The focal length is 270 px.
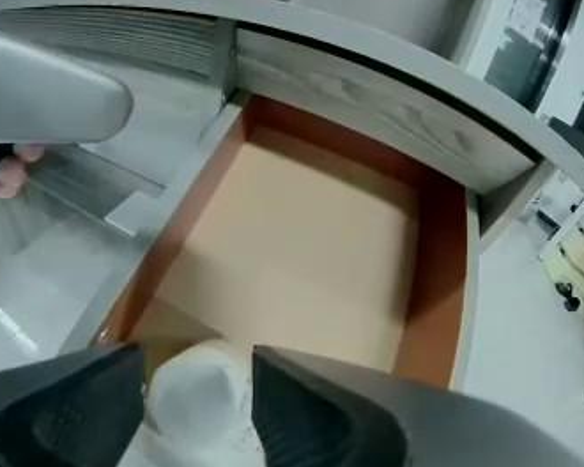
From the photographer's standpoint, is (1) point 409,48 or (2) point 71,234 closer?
(1) point 409,48

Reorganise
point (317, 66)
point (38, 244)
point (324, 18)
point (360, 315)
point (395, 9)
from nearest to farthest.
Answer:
point (324, 18) < point (317, 66) < point (360, 315) < point (395, 9) < point (38, 244)

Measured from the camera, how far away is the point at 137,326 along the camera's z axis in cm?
15.1

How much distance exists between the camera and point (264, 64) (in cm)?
16.0

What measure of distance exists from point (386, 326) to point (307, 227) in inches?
3.75

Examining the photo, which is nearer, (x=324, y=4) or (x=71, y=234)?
(x=324, y=4)

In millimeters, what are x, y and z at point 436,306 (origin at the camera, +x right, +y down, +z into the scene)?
(99, 48, 181)

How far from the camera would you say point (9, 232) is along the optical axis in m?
0.499

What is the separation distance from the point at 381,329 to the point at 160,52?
0.255m

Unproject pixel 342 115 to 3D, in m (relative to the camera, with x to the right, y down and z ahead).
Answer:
(0.038, -0.081, 0.184)

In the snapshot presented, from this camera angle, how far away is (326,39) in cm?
10.3

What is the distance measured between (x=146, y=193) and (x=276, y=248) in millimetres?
500

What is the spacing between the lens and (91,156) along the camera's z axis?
55.4cm

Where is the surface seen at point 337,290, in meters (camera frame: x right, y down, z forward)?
(0.034, 0.042, 0.202)

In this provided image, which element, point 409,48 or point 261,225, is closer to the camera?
point 409,48

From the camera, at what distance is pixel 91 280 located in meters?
0.623

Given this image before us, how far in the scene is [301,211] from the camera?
222 millimetres

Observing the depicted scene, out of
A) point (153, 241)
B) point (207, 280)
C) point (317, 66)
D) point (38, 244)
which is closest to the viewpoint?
point (153, 241)

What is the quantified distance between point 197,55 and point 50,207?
34.73 inches

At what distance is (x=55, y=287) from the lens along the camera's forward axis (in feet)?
1.827

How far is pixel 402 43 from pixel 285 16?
50 mm

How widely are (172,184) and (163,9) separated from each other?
0.393ft

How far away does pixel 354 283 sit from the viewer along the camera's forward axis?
208 millimetres
